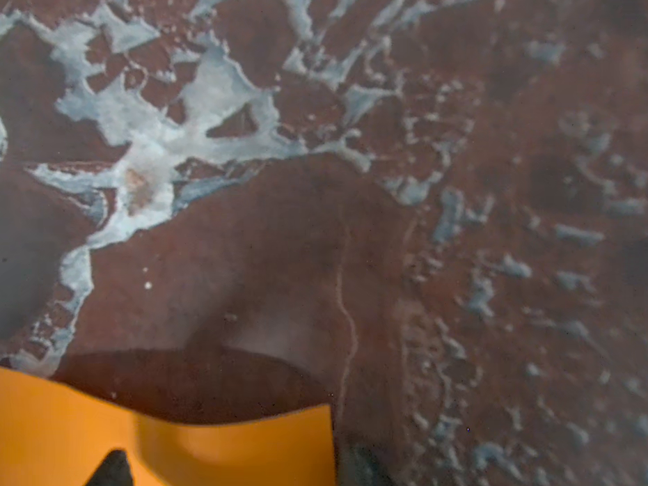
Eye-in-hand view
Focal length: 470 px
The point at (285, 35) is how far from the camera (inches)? 3 in
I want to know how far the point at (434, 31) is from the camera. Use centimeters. 9 cm
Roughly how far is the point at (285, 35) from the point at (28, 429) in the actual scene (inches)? 4 in
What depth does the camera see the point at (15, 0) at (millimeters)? 94 mm
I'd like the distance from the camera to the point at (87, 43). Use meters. 0.09 m
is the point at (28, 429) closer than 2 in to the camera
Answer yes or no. no
